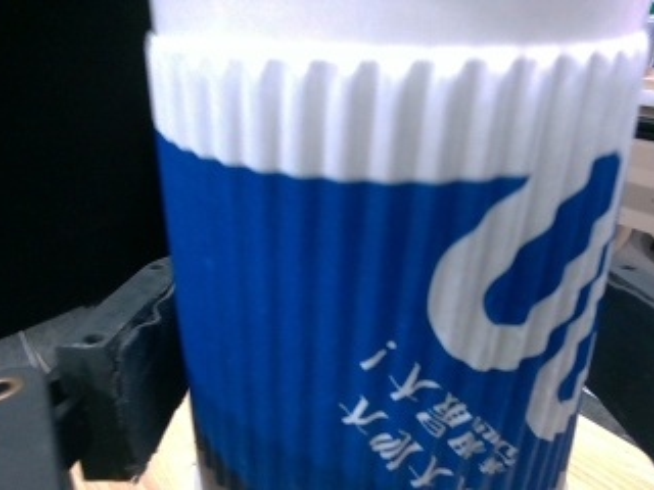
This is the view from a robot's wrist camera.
<question>the depth at pixel (70, 374)?</question>
<answer>0.2 feet</answer>
<question>the depth at pixel (37, 315)?</question>
<answer>4.0 feet</answer>
<question>the depth at pixel (74, 286)?</question>
<answer>4.1 feet</answer>
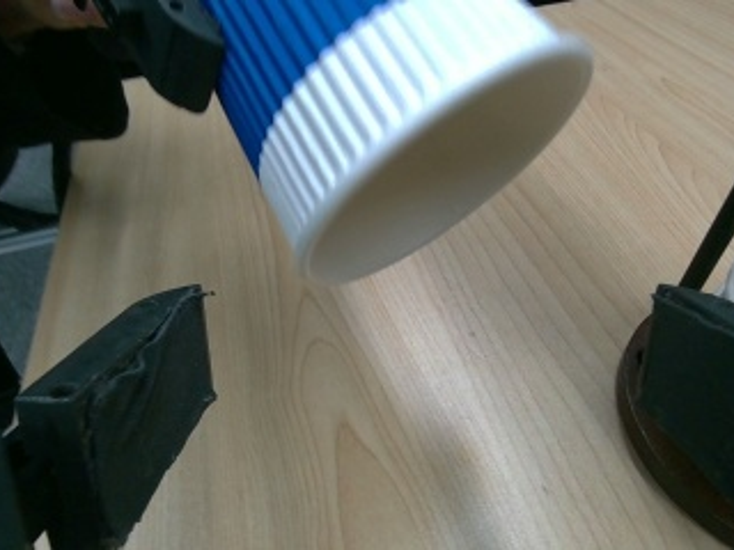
<question>the depth at pixel (489, 42)?</question>
<answer>0.3 feet</answer>
<question>the depth at pixel (677, 44)?</question>
<answer>1.3 feet</answer>
<question>the depth at pixel (145, 374)?</question>
<answer>0.2 feet</answer>
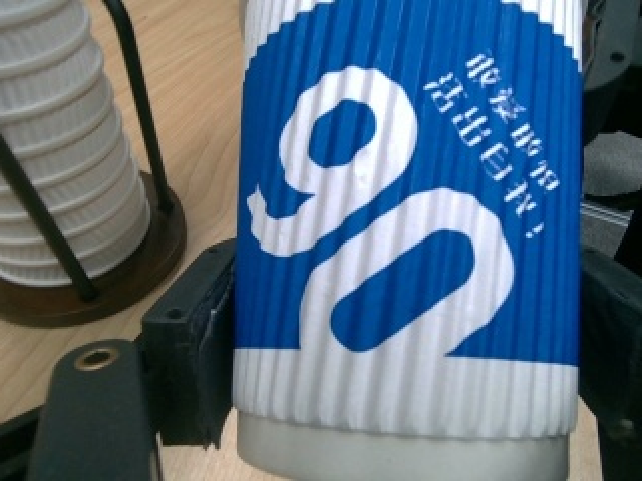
<question>the depth at the cup at (406, 249)?</question>
<answer>0.2 feet</answer>
<question>the depth at pixel (313, 251)?</question>
<answer>0.2 feet</answer>
<question>the depth at pixel (95, 69)?</question>
<answer>0.6 feet</answer>
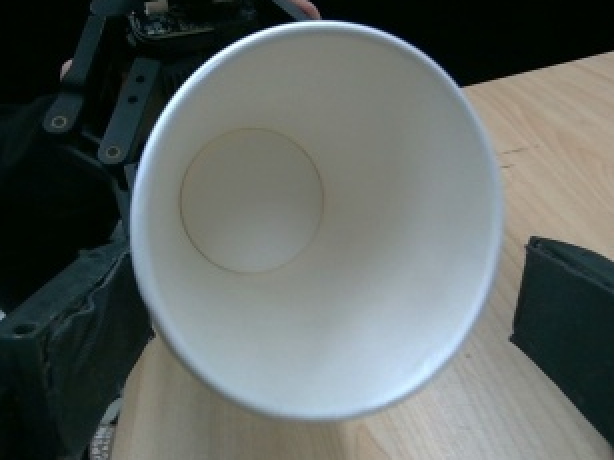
<question>the depth at pixel (231, 23)?</question>
<answer>0.6 feet</answer>
<question>the depth at pixel (497, 341)?</question>
<answer>0.8 feet</answer>
<question>the depth at pixel (161, 61)?</question>
<answer>0.5 feet</answer>
